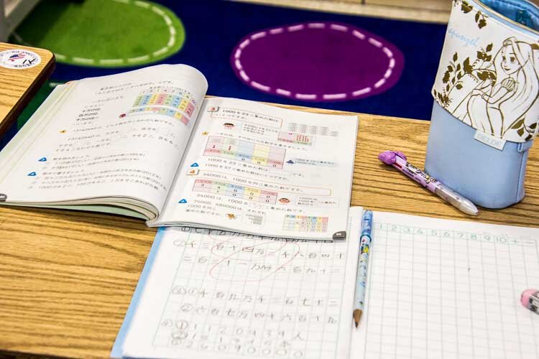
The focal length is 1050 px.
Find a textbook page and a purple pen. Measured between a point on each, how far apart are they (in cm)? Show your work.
Textbook page: at (265, 171), depth ≈ 108.1 cm
Purple pen: at (427, 181), depth ≈ 107.4 cm
Gap across the image ≈ 16.6 cm
Depth gap = 108.1 − 107.4 = 0.7 cm
Straight-line distance = √(gap across the image² + depth gap²) = √(16.6² + 0.7²) = 16.6 cm
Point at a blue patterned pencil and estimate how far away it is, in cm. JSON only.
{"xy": [362, 265], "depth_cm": 98.4}
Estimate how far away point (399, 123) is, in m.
1.17
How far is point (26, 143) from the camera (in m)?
1.09
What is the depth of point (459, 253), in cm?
101.1
